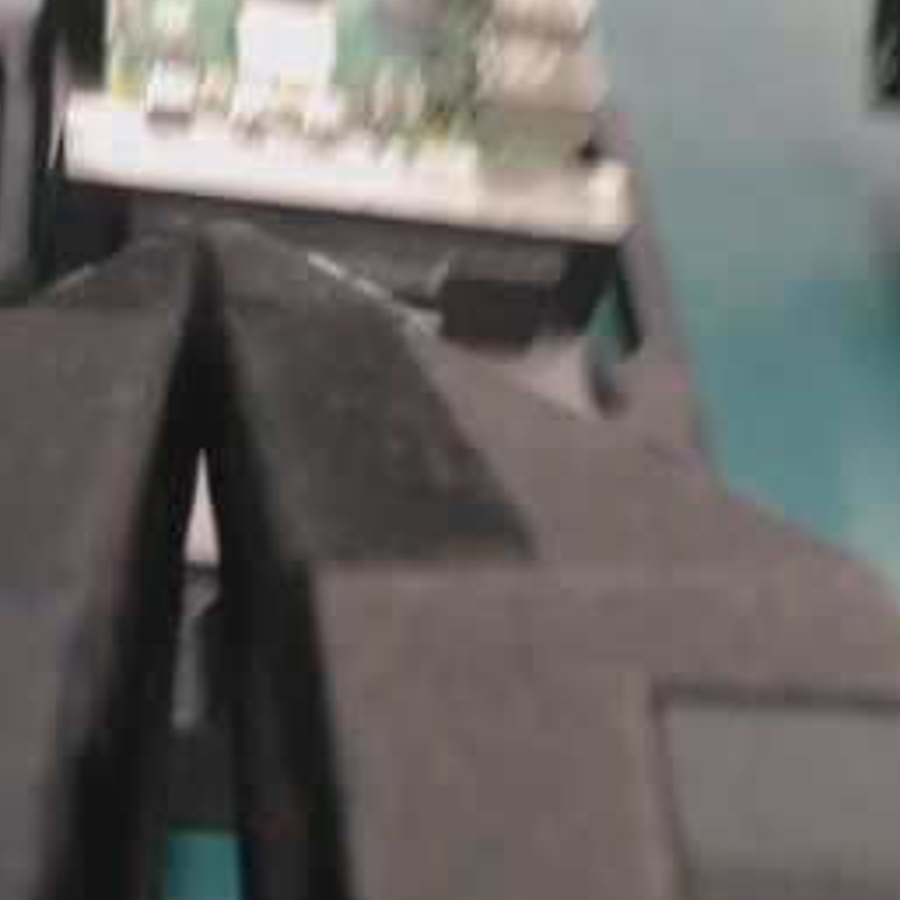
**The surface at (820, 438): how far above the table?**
0 centimetres

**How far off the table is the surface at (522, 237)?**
6 centimetres

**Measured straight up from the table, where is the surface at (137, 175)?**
6 centimetres

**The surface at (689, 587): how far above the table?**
26 centimetres

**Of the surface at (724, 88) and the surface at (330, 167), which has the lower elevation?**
The surface at (724, 88)

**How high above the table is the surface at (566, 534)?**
26 centimetres

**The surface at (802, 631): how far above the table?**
26 centimetres

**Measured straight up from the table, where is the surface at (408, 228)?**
6 centimetres

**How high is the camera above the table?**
31 centimetres

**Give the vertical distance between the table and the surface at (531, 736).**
26 centimetres

